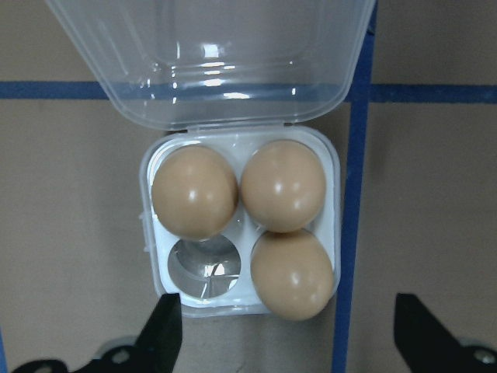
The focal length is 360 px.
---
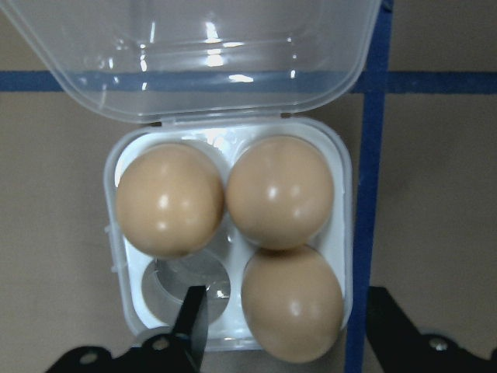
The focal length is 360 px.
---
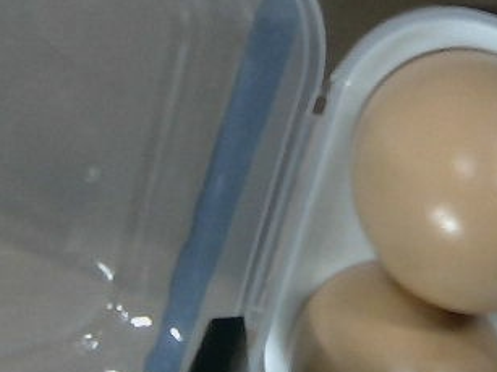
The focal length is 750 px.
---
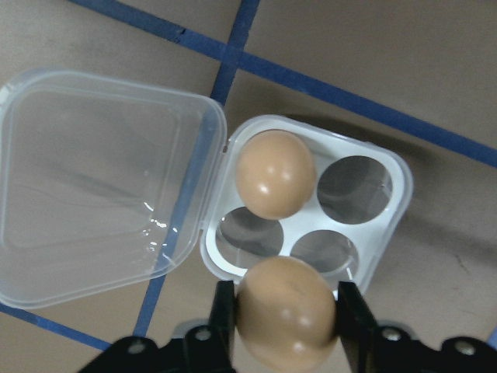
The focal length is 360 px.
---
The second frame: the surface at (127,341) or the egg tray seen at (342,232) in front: egg tray seen at (342,232)
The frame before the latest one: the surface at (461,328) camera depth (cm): 13.3
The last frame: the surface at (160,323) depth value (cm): 27.1
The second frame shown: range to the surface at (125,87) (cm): 17.4
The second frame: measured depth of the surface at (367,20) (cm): 16.4
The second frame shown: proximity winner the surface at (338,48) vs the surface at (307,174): surface at (307,174)
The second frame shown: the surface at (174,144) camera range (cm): 14.2
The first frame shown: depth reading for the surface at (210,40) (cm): 19.8
